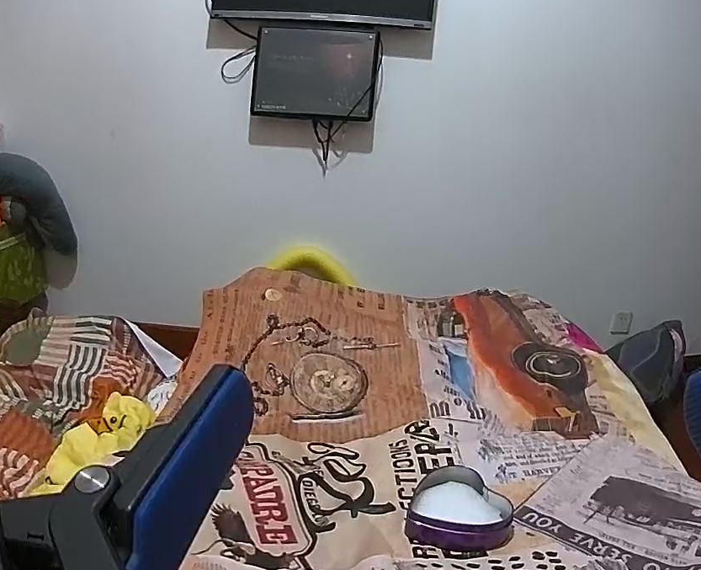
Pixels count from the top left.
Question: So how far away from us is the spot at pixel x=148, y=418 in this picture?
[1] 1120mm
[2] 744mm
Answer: 2

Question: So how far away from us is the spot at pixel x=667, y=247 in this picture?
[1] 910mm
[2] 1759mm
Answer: 2

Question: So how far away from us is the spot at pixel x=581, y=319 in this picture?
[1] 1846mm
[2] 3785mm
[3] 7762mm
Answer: 1

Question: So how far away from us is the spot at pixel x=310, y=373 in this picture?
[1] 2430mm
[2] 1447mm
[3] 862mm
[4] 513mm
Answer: 3

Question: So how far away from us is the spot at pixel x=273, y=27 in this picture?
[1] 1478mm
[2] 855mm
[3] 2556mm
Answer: 1

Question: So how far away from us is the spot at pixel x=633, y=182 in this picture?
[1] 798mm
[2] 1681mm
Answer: 2

